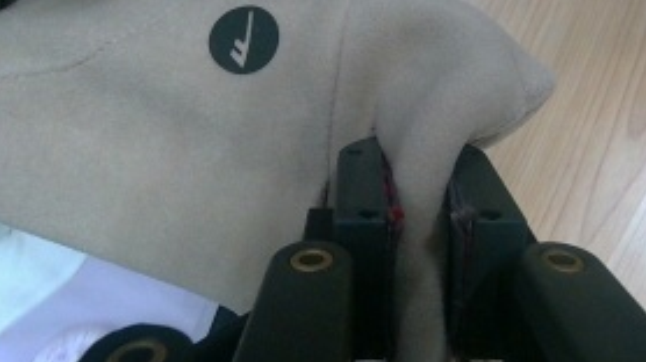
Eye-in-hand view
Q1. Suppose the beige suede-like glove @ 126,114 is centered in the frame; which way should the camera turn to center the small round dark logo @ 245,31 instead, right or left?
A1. Right.

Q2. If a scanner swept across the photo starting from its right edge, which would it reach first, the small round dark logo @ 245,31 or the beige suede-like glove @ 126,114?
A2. The small round dark logo.

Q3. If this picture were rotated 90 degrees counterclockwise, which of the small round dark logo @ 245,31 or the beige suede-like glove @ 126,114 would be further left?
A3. The small round dark logo.

